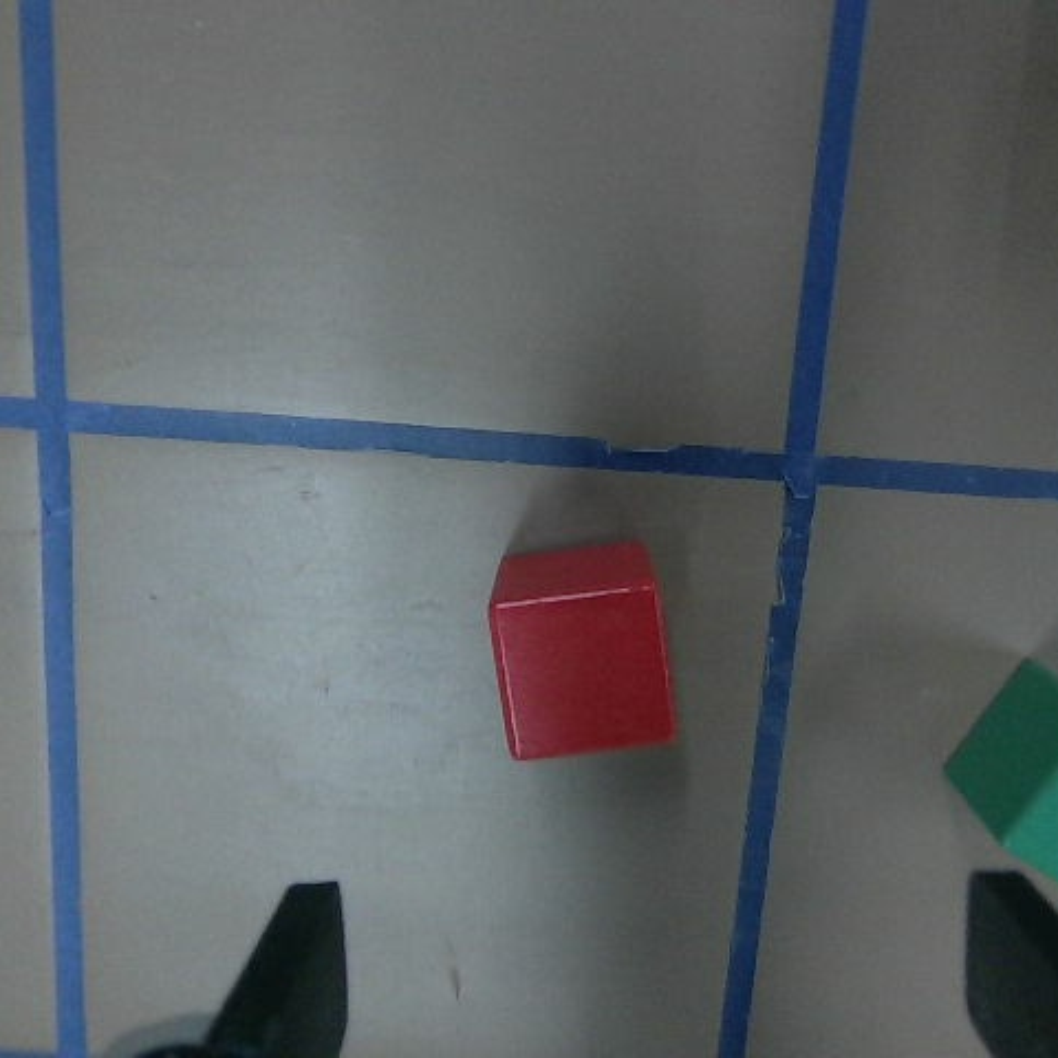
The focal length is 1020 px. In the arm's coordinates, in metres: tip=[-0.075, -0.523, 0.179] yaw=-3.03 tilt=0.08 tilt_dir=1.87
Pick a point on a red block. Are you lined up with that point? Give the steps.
Red block: pixel (574, 616)
Going straight down, the gripper lands at: (609, 656)
Error right in the image ≈ -0.009 m
Error up in the image ≈ 0.012 m
Image right, in the arm's axes = (cos(yaw), sin(yaw)) = (cos(-3.03), sin(-3.03)) = (-0.994, -0.111)
Image up, in the arm's axes = (-sin(yaw), cos(yaw)) = (0.111, -0.994)
Move = error right × image right + error up × image up = -0.009 × (-0.994, -0.111) + 0.012 × (0.111, -0.994) = (0.010, -0.011) m
Goal = tip + move = (-0.075, -0.523) + (0.010, -0.011) = (-0.065, -0.534) m
Length of the move = √(0.010² + (-0.011)²) = 0.015 m
Lined up (within 0.02 m)? 0.015 < 0.02, so yes
